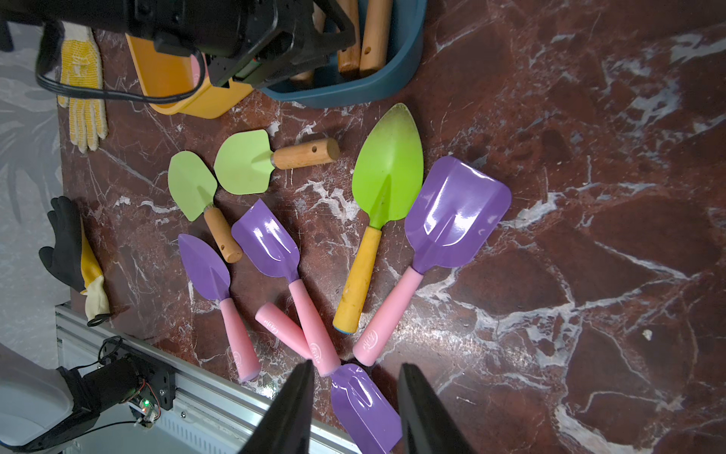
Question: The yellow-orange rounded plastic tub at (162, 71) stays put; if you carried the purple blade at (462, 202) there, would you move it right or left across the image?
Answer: left

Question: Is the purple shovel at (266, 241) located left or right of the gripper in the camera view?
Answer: left

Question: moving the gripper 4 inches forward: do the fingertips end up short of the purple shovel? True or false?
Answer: True

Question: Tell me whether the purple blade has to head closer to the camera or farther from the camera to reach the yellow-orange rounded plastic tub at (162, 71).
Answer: farther

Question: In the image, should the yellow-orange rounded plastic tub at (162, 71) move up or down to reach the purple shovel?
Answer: down

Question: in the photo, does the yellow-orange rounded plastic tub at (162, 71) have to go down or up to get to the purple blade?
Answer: down

